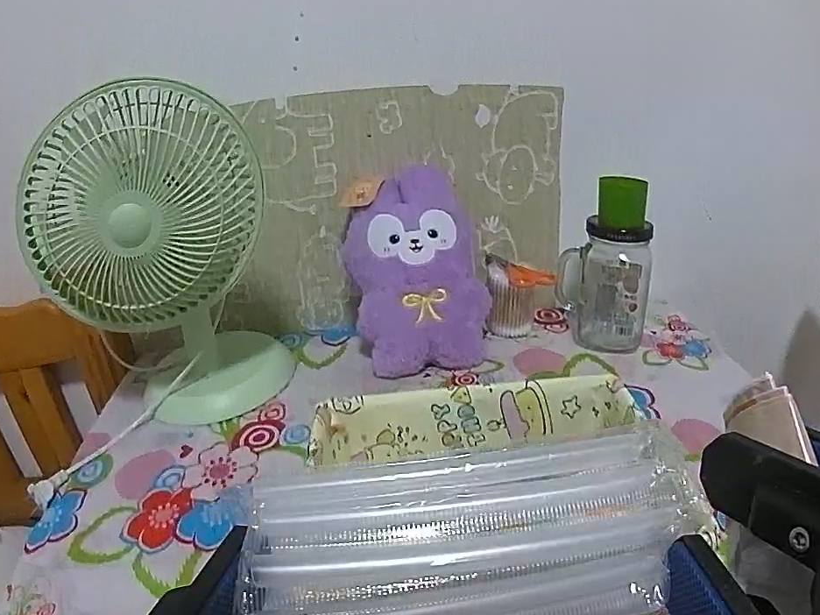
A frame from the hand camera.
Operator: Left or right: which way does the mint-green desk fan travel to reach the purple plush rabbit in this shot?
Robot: Right
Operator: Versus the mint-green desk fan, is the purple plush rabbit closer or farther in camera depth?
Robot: Farther
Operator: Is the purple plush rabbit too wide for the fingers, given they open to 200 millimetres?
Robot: No
